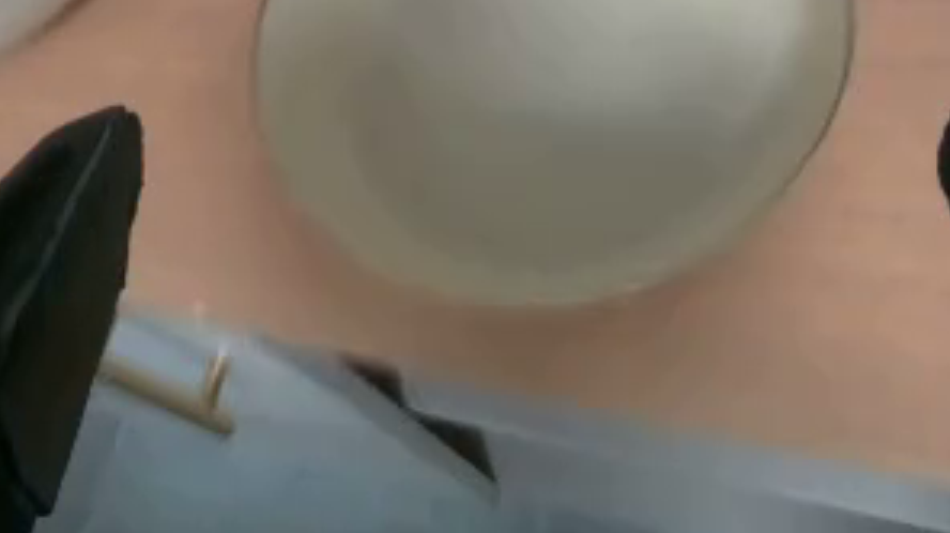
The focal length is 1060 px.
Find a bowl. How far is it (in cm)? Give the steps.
Pixel: (556, 46)
Edges: (258, 46), (848, 46)
Size in pixels = 848 - 258 = 590 px
True size ≈ 15.5 cm
Distance from the camera = focal length · true size / size in pixels = 1060 · 15.5 / 590 = 27.8 cm
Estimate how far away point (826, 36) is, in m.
0.27
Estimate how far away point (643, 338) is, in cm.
25.2
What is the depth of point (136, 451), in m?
1.08
